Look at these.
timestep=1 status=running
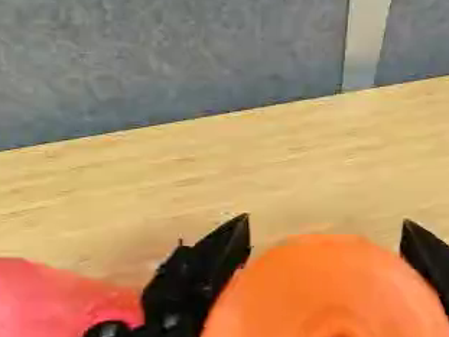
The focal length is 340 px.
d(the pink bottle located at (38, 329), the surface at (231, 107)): 28.2 cm
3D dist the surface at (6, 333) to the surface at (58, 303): 2.9 cm
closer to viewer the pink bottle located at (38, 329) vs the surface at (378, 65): the pink bottle located at (38, 329)
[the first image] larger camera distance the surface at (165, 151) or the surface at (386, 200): the surface at (165, 151)
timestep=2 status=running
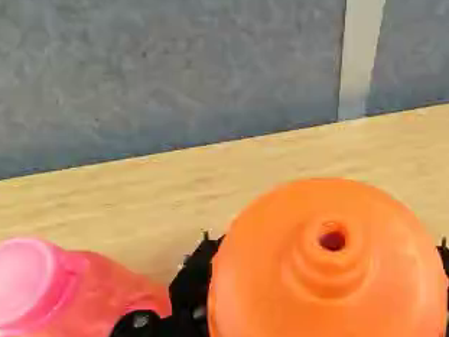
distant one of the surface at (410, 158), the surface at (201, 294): the surface at (410, 158)
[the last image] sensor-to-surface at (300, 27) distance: 34.3 cm
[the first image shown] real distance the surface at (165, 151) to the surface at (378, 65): 25.1 cm
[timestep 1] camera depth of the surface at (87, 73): 36.5 cm
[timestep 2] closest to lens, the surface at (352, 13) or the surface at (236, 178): the surface at (352, 13)
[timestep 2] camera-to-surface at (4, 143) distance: 47.4 cm
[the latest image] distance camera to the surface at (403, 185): 36.6 cm
